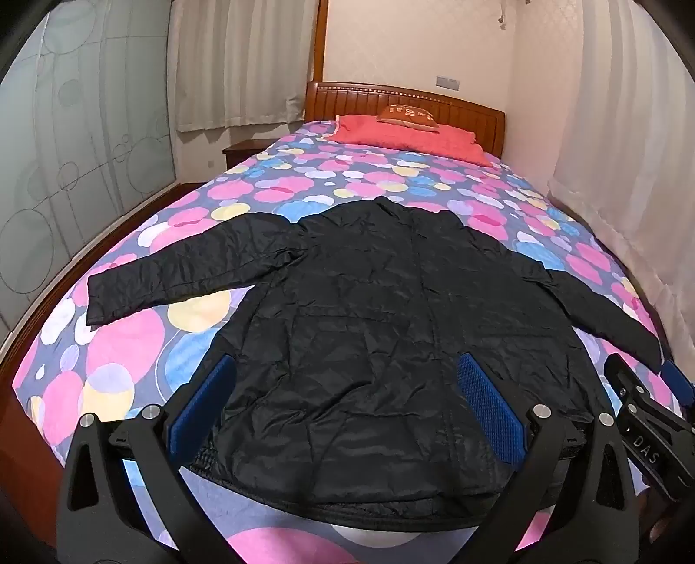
[request] Distance between pixel 267,470 and pixel 505,101 please
A) 2264mm B) 1523mm C) 5006mm D) 3367mm
[reply] A
[request] What distance is there between pixel 222,198 and pixel 423,66?
A) 845mm B) 1700mm C) 420mm
[reply] B
[request] Length of the straight line joining pixel 207,177 and pixel 329,407?
A) 5572mm B) 2537mm
[reply] B
[request] How far into the scene is pixel 518,418, counting from the camera?
A) 61mm B) 8mm C) 16mm D) 31mm
[reply] A
[request] Pixel 505,101 or pixel 329,407, farther from camera?
A) pixel 505,101 B) pixel 329,407
[reply] A
[request] Where along the depth axis is pixel 267,470, counting from the camera?
A) 177mm B) 57mm C) 101mm
[reply] A
